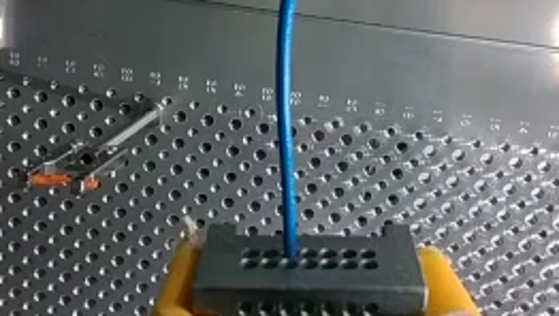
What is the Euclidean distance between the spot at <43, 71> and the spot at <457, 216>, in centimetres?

About 31.4 cm apart.

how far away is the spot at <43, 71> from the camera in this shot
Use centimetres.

The spot at <43, 71> sits about 46.3 cm away.

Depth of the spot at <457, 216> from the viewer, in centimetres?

Approximately 46.3 cm.

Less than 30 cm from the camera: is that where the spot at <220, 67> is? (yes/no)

No.

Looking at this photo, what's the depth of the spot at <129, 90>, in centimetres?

Close to 46.1 cm.

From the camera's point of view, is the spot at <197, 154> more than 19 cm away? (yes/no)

Yes.

